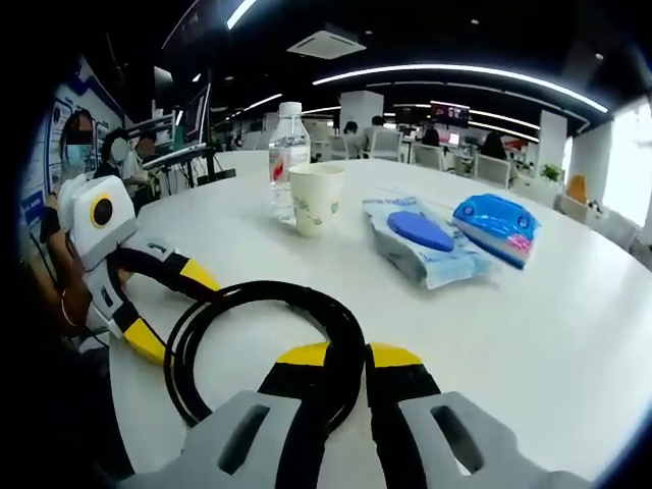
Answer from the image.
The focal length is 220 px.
Input: To widen the gap between the white paper cup and the blue tissue packet seen at (x=429, y=267) by nudging only the blue tissue packet seen at (x=429, y=267), which side of the blue tissue packet seen at (x=429, y=267) do you touch, right or left, in the camera's view?
(A) right (B) left
Output: B
Input: If they were exactly equal in size, which would fill less of the frame: the blue oval lid or the blue tissue packet seen at (x=429, y=267)?
(A) the blue oval lid (B) the blue tissue packet
Output: A
Input: If someone viewed this photo upside down, would the blue tissue packet seen at (x=429, y=267) look higher than the white paper cup to them?
(A) yes (B) no
Output: A
Input: If this photo were flipped upside down, would the white paper cup appear above the blue tissue packet seen at (x=429, y=267)?
(A) no (B) yes
Output: A
Input: A bar sliding in from the right side of the image would reach which one last, the white paper cup or the blue tissue packet seen at (x=429, y=267)?
(A) the blue tissue packet (B) the white paper cup
Output: B
